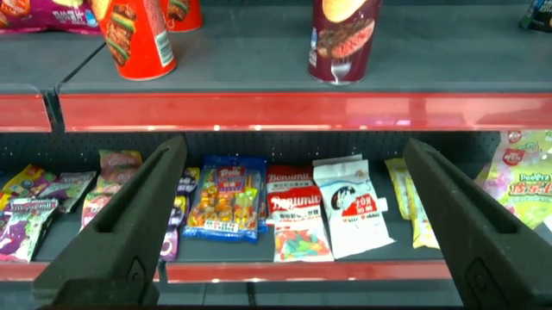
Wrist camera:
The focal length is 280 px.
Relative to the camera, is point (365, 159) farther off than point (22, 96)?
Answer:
Yes.
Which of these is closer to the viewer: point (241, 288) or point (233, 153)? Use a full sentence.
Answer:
Of the two, point (241, 288) and point (233, 153), the one nearest the camera is point (233, 153).
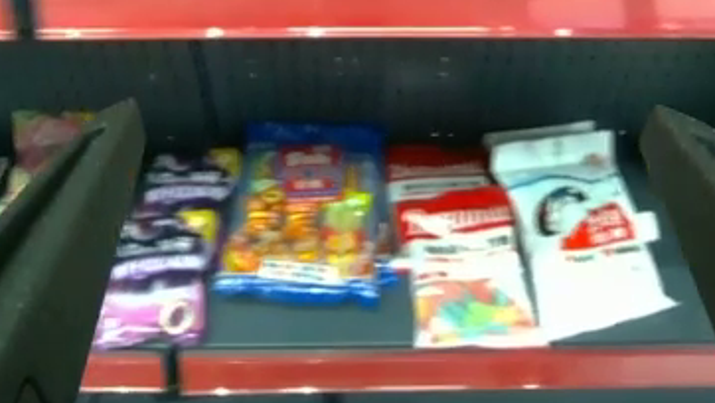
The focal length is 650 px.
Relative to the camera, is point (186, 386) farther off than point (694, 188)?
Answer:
Yes.
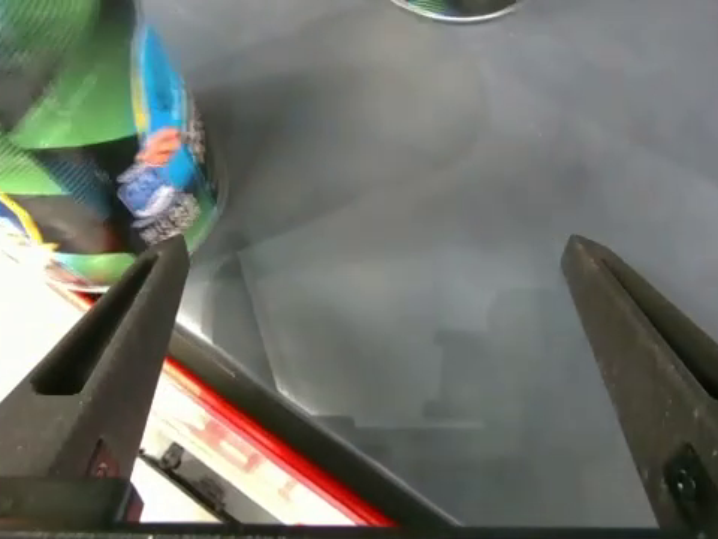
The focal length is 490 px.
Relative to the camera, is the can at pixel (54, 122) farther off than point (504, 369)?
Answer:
No.
